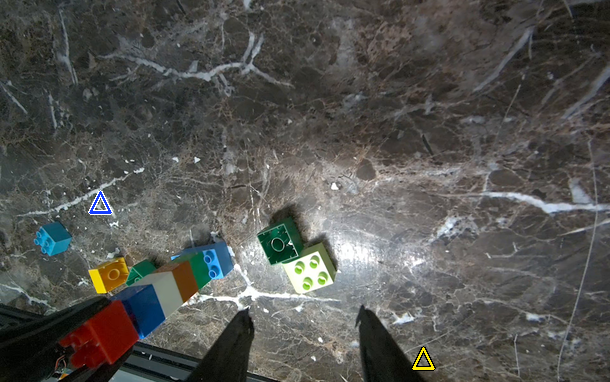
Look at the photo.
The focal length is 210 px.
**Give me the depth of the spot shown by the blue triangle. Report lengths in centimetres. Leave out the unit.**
28.8

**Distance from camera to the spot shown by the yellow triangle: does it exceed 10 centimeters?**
yes

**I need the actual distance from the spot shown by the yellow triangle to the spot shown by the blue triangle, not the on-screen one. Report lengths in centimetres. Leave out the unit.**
42.2

